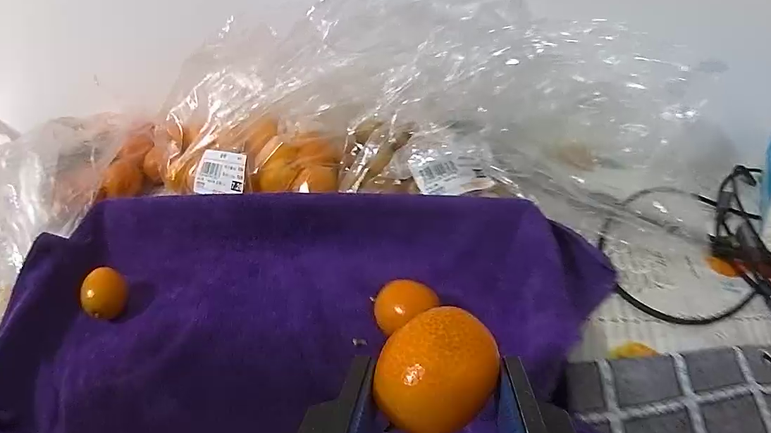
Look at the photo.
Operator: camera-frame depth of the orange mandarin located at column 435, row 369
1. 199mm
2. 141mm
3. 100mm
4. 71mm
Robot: 3
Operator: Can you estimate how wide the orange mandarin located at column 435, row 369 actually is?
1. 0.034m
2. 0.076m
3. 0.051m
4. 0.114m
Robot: 1
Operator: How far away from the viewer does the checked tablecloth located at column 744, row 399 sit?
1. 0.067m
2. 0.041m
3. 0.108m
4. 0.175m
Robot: 4
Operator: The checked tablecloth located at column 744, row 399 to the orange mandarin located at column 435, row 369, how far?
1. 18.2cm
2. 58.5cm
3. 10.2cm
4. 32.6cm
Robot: 1
